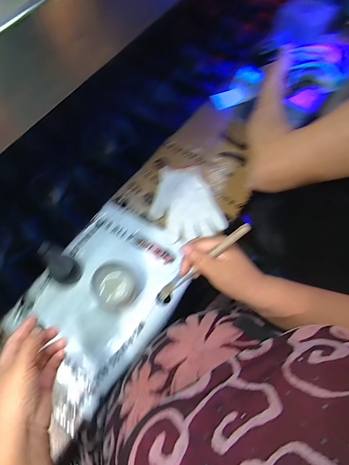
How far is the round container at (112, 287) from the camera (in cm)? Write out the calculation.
Opposite edges: (115, 263), (115, 311)
Real size ≈ 9.1 cm
Apparent size = 311 − 263 = 48 px
Focal length ≈ 280 px
Distance from the camera = focal length × real size / apparent size = 280 × 9.1 / 48 = 53.1 cm
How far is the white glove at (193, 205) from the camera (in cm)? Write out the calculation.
Opposite edges: (148, 217), (225, 217)
Real size ≈ 17.5 cm
Apparent size = 225 − 148 = 77 px
Distance from the camera = focal length × real size / apparent size = 280 × 17.5 / 77 = 63.6 cm
